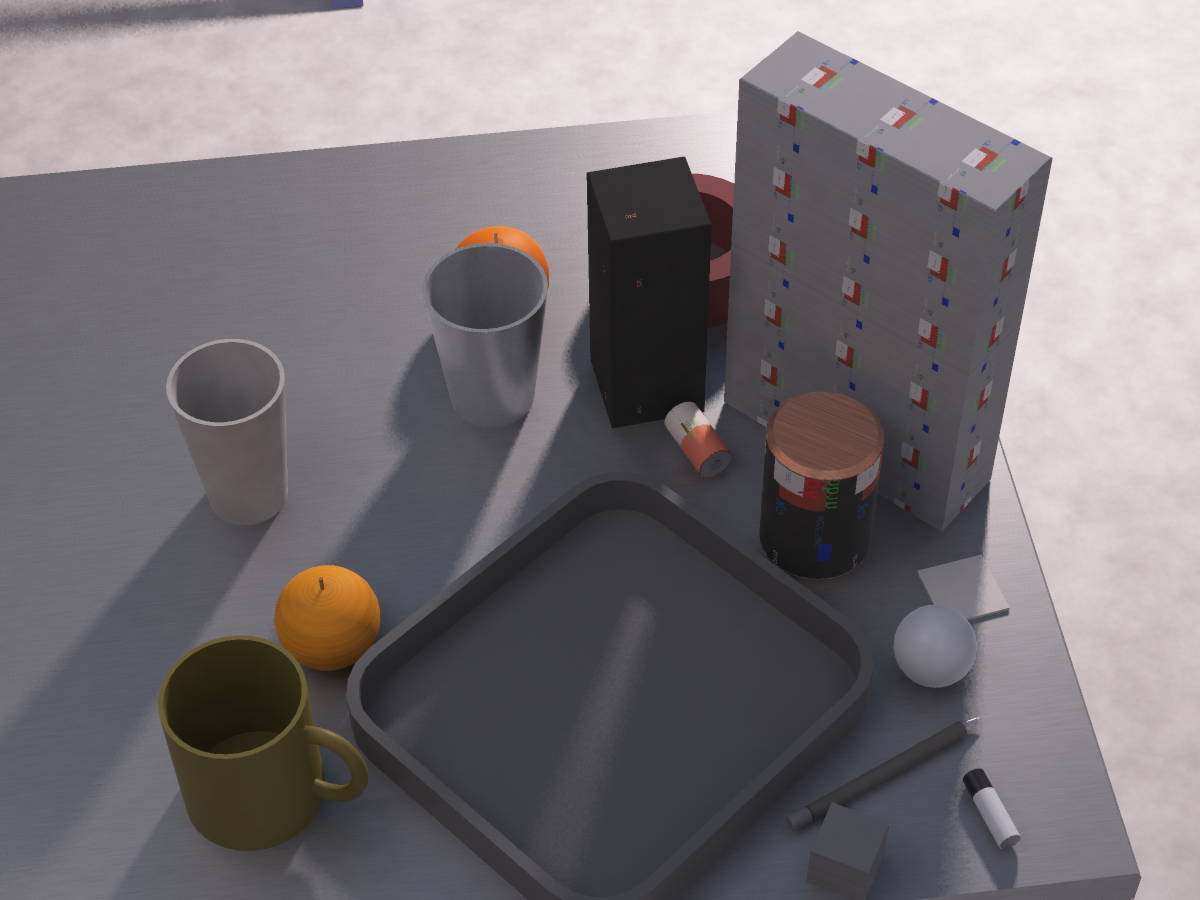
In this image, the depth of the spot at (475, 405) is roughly one hundred fifty-three centimetres.
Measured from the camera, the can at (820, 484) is one hundred thirty-eight centimetres away.
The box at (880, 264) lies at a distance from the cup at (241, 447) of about forty-two centimetres.
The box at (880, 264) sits one hundred thirty-five centimetres from the camera.
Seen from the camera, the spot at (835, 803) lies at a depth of one hundred thirty-four centimetres.
